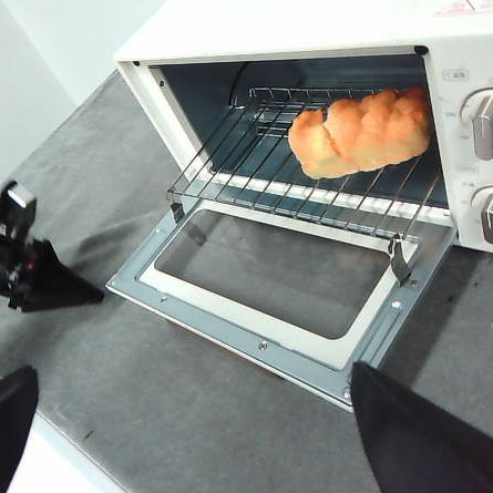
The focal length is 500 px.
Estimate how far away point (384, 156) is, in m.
0.375
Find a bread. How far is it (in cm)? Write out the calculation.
Position in the image: (382, 129)
Edges: (353, 100), (368, 169)
Span in the image = √((368 - 353)² + (169 - 100)²) = 71 px
Real span ≈ 5.4 cm
Distance = focal length · real span / span in the image = 500 · 5.4 / 71 = 38.0 cm
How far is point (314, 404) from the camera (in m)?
0.386
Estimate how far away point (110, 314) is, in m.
0.553
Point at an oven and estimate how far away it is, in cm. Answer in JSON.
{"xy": [301, 273], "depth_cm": 47.2}
